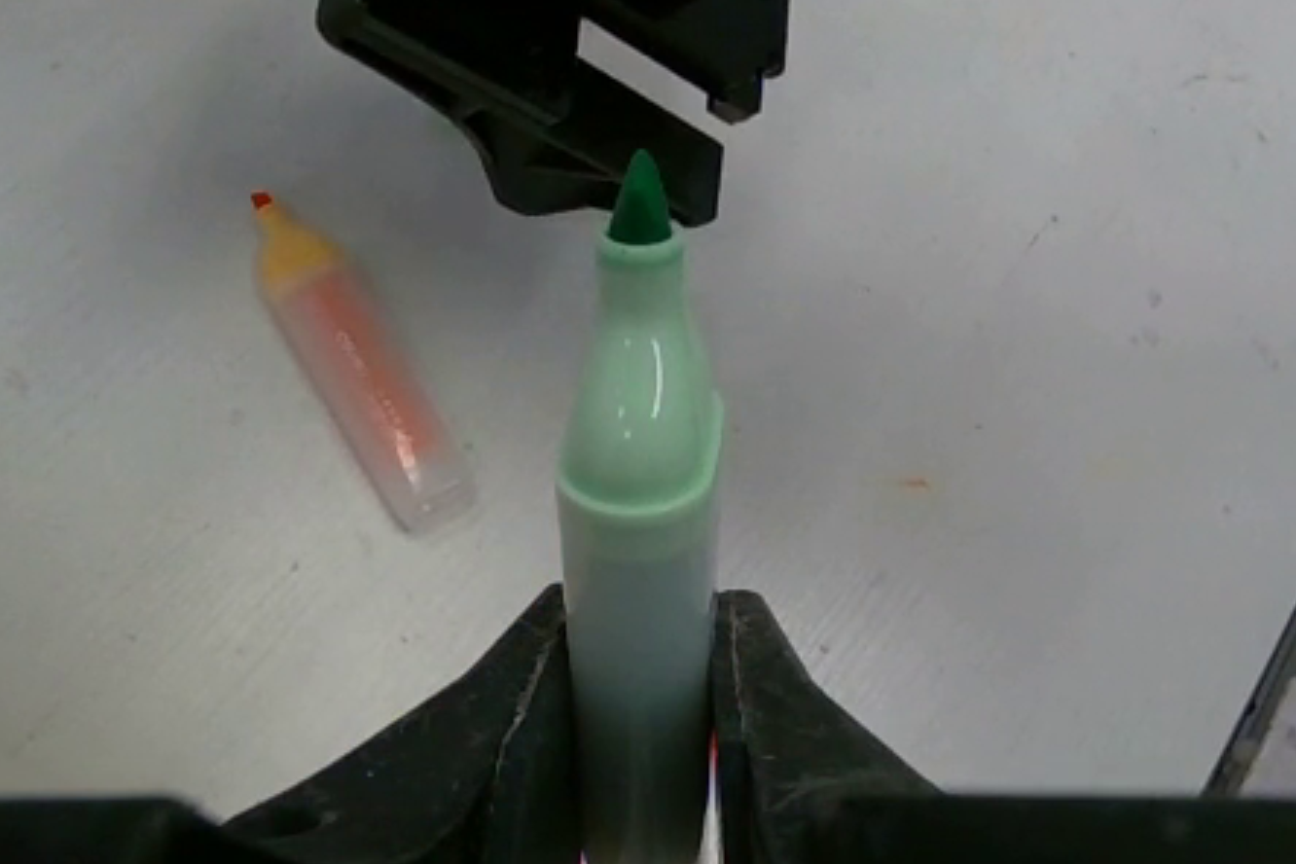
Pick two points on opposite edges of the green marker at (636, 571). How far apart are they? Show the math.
Physical size ≈ 1.4 cm
Opposite edges: (565, 570), (714, 574)
Size in pixels = sqrt((714 - 565)^2 + (574 - 570)^2) = 149 px
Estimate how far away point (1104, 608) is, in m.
0.382
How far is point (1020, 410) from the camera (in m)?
0.390
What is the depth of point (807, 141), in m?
0.388
